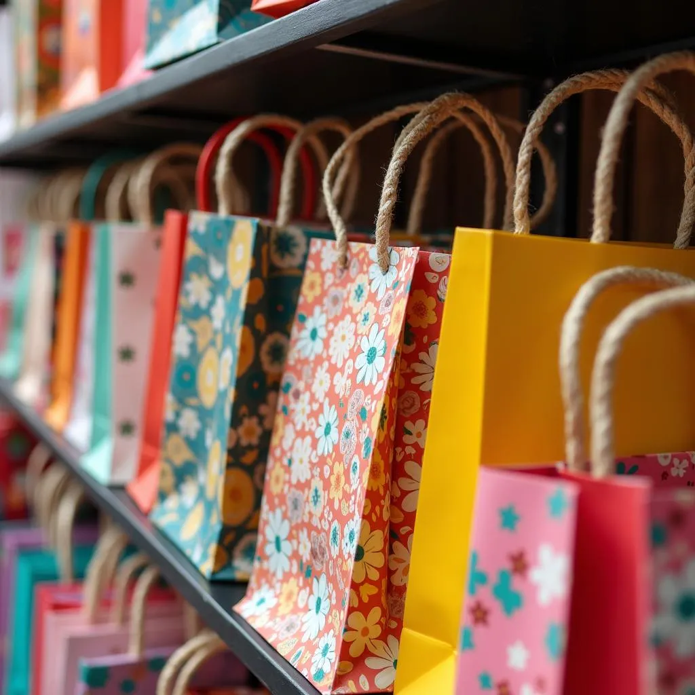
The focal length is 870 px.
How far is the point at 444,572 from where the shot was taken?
560 mm

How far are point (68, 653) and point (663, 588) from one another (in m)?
1.00

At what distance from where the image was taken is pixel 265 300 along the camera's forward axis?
0.87 m

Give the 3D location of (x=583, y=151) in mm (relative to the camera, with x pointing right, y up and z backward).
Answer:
(274, 227, -1009)

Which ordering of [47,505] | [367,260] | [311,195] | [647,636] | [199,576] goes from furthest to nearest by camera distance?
[47,505] > [311,195] > [199,576] > [367,260] > [647,636]

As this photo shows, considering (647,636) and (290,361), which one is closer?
(647,636)

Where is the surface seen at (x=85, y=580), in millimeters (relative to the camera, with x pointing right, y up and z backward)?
(-467, -415, -1550)

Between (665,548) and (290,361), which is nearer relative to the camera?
(665,548)

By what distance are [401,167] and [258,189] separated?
2.66 ft

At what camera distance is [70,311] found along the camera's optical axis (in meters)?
1.50

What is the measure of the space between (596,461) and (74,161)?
174 cm

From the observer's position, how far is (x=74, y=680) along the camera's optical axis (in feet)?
3.96

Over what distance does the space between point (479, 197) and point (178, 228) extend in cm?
40

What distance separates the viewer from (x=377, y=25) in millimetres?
693

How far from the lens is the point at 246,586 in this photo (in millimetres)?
870

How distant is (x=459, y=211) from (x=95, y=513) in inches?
46.5

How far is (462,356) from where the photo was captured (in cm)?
54

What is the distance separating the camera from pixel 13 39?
191 centimetres

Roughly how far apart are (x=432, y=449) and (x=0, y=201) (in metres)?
1.98

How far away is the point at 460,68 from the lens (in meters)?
0.83

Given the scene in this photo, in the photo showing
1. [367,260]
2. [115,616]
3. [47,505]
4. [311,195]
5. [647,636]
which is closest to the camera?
[647,636]

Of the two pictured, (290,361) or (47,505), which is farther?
(47,505)

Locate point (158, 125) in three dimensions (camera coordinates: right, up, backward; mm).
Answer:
(-283, 333, -1303)
